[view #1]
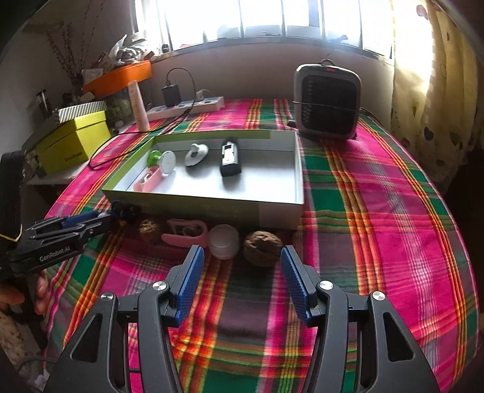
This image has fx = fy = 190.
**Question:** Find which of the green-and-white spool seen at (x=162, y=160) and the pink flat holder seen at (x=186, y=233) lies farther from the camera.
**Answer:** The green-and-white spool, by depth.

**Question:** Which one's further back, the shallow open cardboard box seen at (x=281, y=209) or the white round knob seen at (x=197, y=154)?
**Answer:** I'd go with the white round knob.

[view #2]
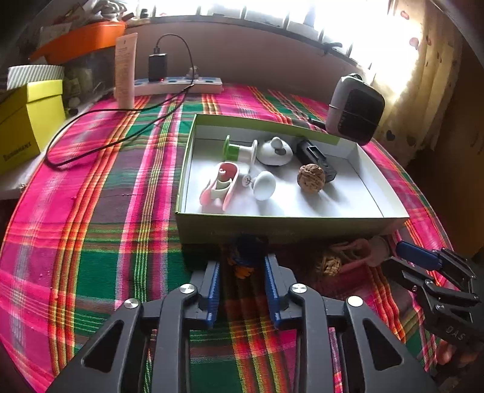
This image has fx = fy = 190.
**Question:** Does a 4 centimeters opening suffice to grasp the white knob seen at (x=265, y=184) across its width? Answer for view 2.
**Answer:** yep

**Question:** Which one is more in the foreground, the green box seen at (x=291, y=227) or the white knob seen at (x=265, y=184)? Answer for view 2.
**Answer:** It looks like the green box is nearer.

